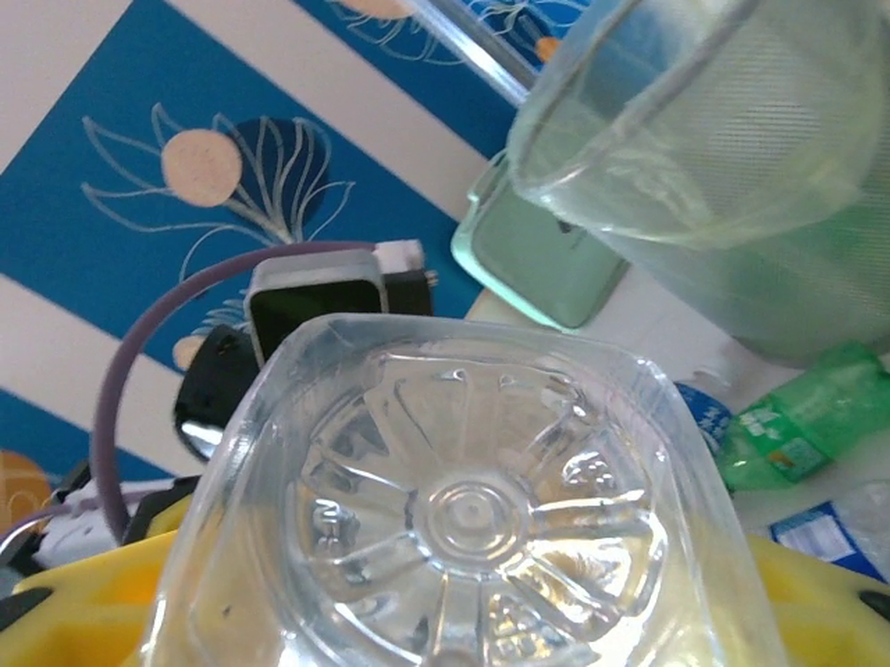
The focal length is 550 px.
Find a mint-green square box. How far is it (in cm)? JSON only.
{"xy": [543, 264], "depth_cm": 75.6}
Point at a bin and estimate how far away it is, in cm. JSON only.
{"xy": [723, 139], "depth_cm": 30.6}
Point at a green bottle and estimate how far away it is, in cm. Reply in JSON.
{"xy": [807, 417], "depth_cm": 37.7}
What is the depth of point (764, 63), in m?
0.286
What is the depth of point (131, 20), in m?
0.700
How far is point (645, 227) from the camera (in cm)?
37.1
